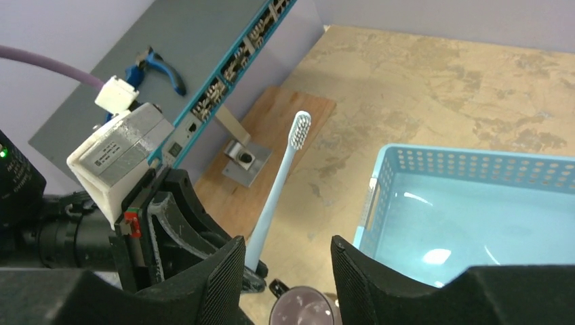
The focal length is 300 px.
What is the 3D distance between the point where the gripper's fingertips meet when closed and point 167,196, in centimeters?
10.1

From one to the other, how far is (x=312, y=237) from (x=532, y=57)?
52.4 cm

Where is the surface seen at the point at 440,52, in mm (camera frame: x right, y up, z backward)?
(319, 246, -630)

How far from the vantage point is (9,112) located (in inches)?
18.91

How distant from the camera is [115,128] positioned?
0.162m

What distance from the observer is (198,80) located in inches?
15.02

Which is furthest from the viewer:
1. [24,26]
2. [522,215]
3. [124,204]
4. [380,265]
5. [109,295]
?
[24,26]

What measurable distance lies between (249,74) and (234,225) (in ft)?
1.279

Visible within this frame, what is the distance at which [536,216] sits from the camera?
0.412 meters

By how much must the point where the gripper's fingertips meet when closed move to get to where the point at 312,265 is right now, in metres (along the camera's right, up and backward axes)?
(0.037, -0.138, -0.371)

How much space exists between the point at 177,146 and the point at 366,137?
37.6 centimetres

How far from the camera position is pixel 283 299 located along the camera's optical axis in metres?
0.394

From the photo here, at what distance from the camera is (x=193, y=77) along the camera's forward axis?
389mm

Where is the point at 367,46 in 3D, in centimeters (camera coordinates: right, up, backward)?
(18.7, 30.2, -73.8)

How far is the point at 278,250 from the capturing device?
0.558m

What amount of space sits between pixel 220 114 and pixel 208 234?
372 millimetres

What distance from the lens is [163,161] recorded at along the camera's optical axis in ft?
1.190

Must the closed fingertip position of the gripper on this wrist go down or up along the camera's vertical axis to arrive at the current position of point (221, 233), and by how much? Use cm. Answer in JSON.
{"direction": "down", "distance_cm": 2.1}

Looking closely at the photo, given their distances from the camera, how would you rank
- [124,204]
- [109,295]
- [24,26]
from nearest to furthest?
[109,295], [124,204], [24,26]

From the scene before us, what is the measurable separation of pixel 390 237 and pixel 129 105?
42.6 cm

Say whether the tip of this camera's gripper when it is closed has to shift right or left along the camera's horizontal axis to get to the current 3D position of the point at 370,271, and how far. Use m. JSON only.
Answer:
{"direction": "right", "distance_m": 0.026}

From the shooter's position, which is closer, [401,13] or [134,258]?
[134,258]

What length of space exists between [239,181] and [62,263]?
465 mm

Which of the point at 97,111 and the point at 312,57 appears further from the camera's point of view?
the point at 312,57

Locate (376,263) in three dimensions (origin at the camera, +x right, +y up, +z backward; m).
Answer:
(0.028, -0.032, -0.097)

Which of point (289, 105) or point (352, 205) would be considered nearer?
point (352, 205)

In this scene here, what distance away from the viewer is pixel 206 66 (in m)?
0.389
